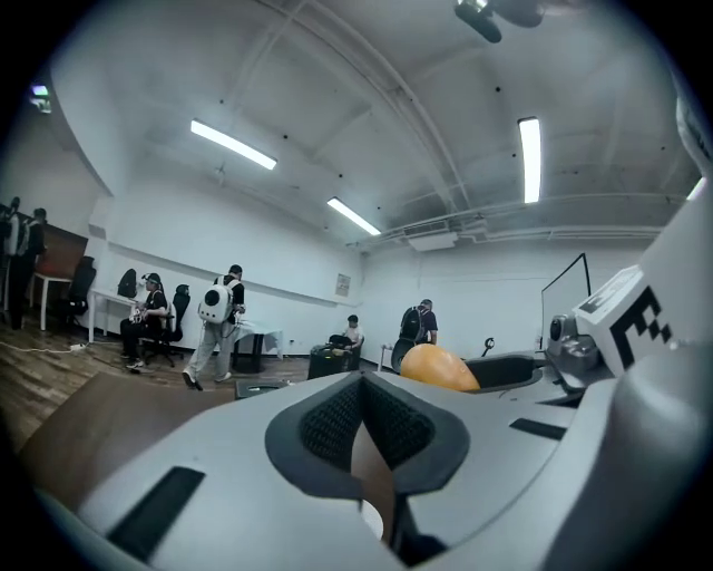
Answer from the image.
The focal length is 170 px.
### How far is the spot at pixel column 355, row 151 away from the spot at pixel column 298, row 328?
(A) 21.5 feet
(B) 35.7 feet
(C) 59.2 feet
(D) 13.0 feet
(D) 13.0 feet

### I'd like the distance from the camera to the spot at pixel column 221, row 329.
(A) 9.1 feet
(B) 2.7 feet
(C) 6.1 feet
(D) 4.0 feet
(C) 6.1 feet

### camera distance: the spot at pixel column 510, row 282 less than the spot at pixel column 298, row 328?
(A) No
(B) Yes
(B) Yes

